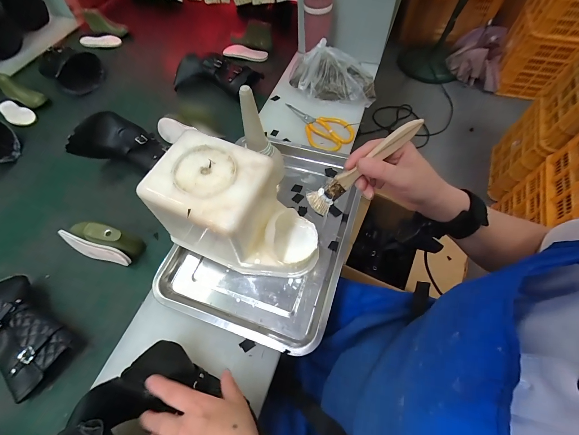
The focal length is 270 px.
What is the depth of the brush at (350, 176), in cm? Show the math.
Edge pixels: (309, 204), (424, 121)
Physical span parallel to the image plane ≈ 15.5 cm
Span in the image = sqrt((424 - 309)^2 + (204 - 121)^2) = 142 px
Distance = focal length * physical span / span in the image = 270 * 15.5 / 142 = 29.5 cm
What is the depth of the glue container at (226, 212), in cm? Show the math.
Edge pixels: (139, 182), (317, 260)
Physical span parallel to the image plane ≈ 30.1 cm
Span in the image = sqrt((317 - 139)^2 + (260 - 182)^2) = 194 px
Distance = focal length * physical span / span in the image = 270 * 30.1 / 194 = 41.9 cm
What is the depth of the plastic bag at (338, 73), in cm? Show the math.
Edge pixels: (299, 58), (369, 106)
Physical span parallel to the image plane ≈ 20.7 cm
Span in the image = sqrt((369 - 299)^2 + (106 - 58)^2) = 85 px
Distance = focal length * physical span / span in the image = 270 * 20.7 / 85 = 65.8 cm
